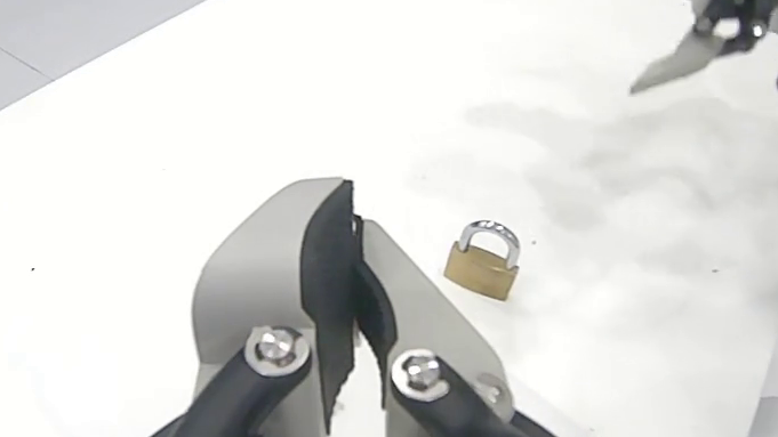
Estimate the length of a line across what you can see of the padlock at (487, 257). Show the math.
Physical span ≈ 4.3 cm
Edge pixels: (452, 245), (518, 268)
Span in the image = √((518 − 452)² + (268 − 245)²) = 70 px
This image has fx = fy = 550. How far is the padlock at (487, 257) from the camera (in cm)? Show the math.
Distance from the camera = focal length × physical span / span in the image = 550 × 4.3 / 70 = 33.8 cm
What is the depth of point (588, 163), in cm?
45.7
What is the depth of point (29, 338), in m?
0.329
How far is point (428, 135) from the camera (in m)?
0.466
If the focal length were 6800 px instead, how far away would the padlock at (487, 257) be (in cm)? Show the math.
Distance from the camera = focal length × physical span / span in the image = 6800 × 4.3 / 70 = 417.7 cm
